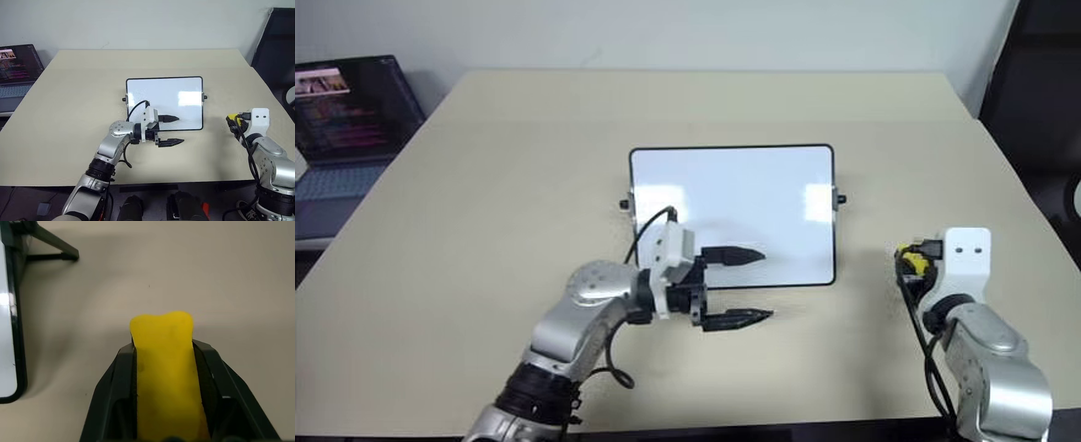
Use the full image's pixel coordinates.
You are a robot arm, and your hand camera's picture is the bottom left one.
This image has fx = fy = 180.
> I want to know how far point [217, 354] is from point [135, 340].
(1) 9 centimetres
(2) 4 centimetres
(3) 6 centimetres
2
> Point [163, 381] from point [145, 395], distance (centimeters)? A rough figure will do.
1 centimetre
> Looking at this photo, what's the depth of point [145, 395]?
(1) 12 centimetres
(2) 6 centimetres
(3) 8 centimetres
3
> Quick one: depth of point [174, 377]?
(1) 6 centimetres
(2) 8 centimetres
(3) 12 centimetres
2
> What is the Euclidean distance between point [174, 377] and point [190, 322]?
(1) 5 centimetres
(2) 3 centimetres
2
> Point [135, 340] is how far from the camera?
(1) 6 centimetres
(2) 9 centimetres
2
